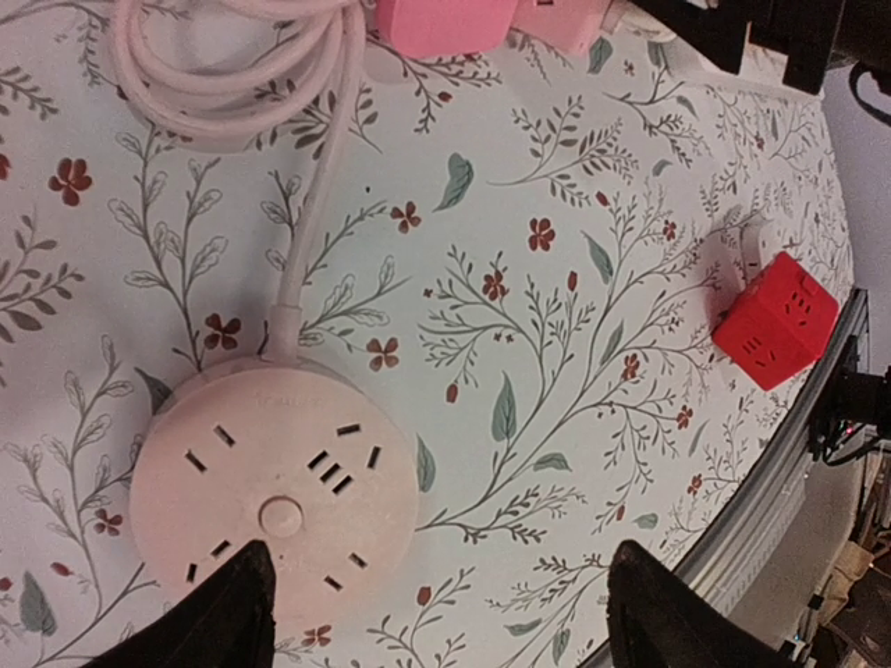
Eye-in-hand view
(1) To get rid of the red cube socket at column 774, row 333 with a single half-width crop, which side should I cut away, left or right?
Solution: right
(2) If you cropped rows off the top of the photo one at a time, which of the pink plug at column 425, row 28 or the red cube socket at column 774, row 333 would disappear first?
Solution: the pink plug
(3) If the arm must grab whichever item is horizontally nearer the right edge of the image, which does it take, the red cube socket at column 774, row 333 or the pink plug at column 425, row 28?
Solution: the red cube socket
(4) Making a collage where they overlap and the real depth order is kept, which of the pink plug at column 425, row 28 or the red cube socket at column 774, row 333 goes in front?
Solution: the pink plug
